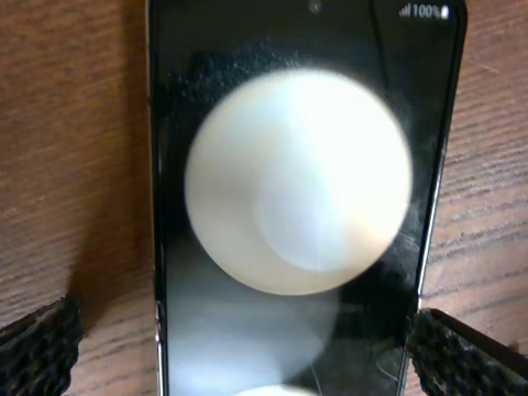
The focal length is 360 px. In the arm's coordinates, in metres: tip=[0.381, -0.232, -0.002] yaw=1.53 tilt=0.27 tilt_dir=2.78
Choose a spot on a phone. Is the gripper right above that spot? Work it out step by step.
Phone: pixel (251, 342)
Spot straight below the gripper: (250, 323)
Offset right in the picture ≈ 0.000 m
Offset up in the picture ≈ -0.007 m
Picture right, in the arm's axes = (cos(yaw), sin(yaw)) = (cos(1.53), sin(1.53)) = (0.041, 0.999)
Picture up, in the arm's axes = (-sin(yaw), cos(yaw)) = (-0.999, 0.041)
Move = offset right × picture right + offset up × picture up = 0.000 × (0.041, 0.999) + (-0.007) × (-0.999, 0.041) = (0.007, 0.000) m
Goal = tip + move = (0.381, -0.232) + (0.007, 0.000) = (0.388, -0.232) m
Length of the move = √(0.007² + 0.000²) = 0.007 m
Lined up (within 0.02 m)? 0.007 < 0.02, so yes
